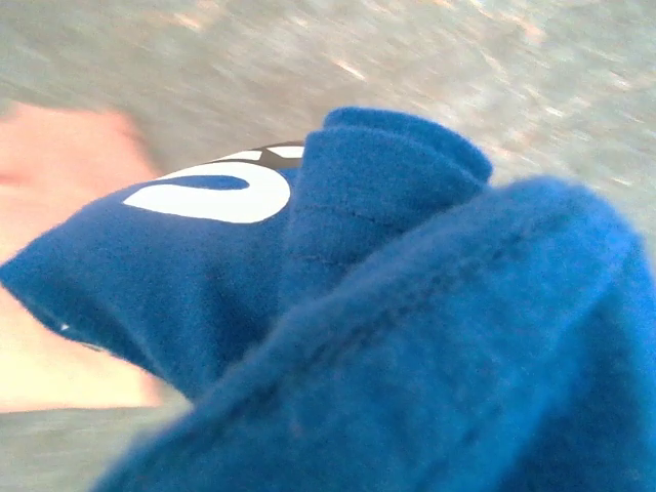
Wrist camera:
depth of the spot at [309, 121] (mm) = 273
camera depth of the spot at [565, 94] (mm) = 286
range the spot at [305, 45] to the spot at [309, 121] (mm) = 57
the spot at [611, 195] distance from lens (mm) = 276
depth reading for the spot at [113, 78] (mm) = 270
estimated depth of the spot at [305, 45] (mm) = 281
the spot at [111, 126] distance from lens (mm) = 234
